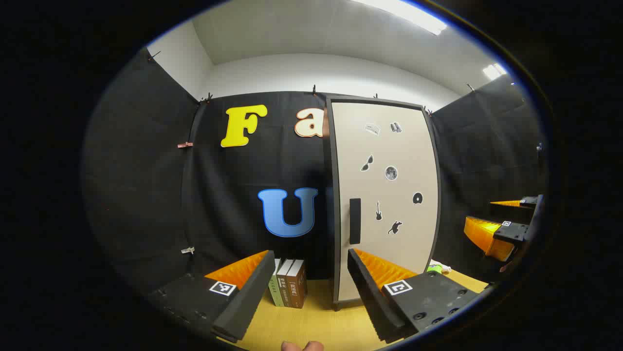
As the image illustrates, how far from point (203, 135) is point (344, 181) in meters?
0.860

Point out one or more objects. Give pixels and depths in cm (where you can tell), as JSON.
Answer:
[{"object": "dark vertical handle", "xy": [354, 220], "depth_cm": 38.3}, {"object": "wooden table", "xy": [317, 326]}, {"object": "beige door", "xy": [385, 195], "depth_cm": 40.6}]

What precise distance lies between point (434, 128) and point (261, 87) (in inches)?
58.72

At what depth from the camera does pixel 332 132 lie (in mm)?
439

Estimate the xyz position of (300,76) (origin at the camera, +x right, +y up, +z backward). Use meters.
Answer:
(-0.077, 0.877, -0.952)

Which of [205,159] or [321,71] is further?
[321,71]

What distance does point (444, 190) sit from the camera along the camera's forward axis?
91.1cm

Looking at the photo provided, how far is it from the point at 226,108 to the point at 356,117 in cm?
84.3

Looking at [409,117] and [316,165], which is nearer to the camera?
[409,117]

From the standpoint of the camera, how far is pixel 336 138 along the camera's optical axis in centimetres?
43.1

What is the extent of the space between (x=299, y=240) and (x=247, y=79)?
1.335 m

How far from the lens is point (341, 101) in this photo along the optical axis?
44.4 cm

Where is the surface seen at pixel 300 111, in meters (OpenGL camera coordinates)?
(-0.064, 0.478, -0.901)

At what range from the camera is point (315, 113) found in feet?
2.968

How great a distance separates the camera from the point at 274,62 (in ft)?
3.140

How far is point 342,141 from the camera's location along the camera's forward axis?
1.406ft

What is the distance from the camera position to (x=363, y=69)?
1000 millimetres
